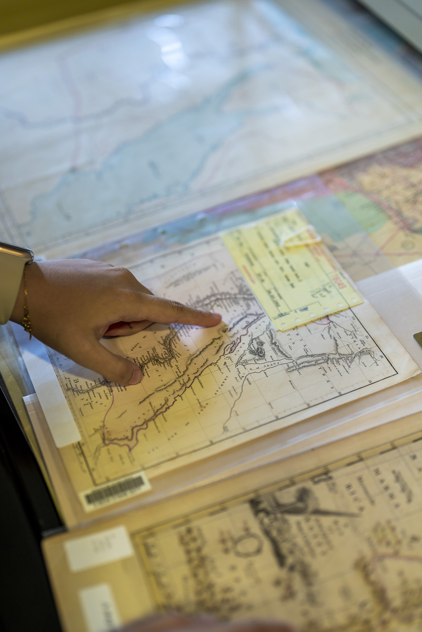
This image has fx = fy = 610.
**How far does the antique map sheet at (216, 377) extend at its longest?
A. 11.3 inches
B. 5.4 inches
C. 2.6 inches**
A

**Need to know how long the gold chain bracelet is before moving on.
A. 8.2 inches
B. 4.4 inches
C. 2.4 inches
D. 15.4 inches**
C

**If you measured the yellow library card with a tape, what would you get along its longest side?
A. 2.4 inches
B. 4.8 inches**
B

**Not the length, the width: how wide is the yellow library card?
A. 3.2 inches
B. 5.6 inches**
A

